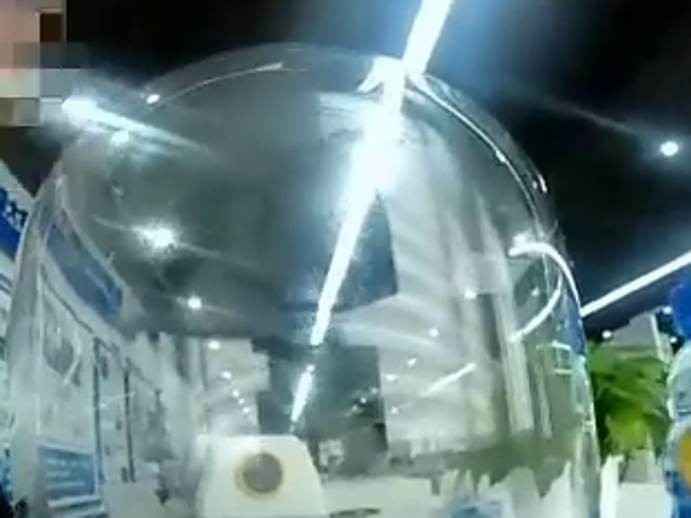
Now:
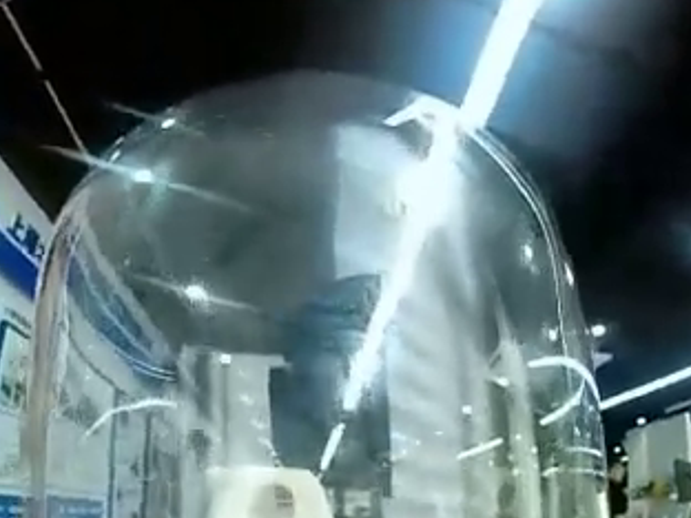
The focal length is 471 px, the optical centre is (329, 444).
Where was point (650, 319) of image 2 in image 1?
[605, 228]
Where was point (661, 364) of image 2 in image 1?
[619, 272]
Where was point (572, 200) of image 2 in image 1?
[521, 115]
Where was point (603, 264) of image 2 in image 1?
[555, 176]
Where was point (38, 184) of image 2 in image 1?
[4, 145]
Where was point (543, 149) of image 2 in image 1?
[490, 69]
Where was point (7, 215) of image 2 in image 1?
out of view
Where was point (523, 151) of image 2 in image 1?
[471, 72]
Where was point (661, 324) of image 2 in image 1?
[616, 232]
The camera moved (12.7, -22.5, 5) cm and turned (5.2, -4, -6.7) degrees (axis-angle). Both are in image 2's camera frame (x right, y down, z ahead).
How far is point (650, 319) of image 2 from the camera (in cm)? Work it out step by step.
In image 1: (605, 228)
Lens distortion: too large to triangulate
Estimated depth ~ 298.3 cm
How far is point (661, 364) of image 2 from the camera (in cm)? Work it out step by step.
In image 1: (619, 272)
Lens distortion: too large to triangulate
Estimated depth ~ 349.0 cm
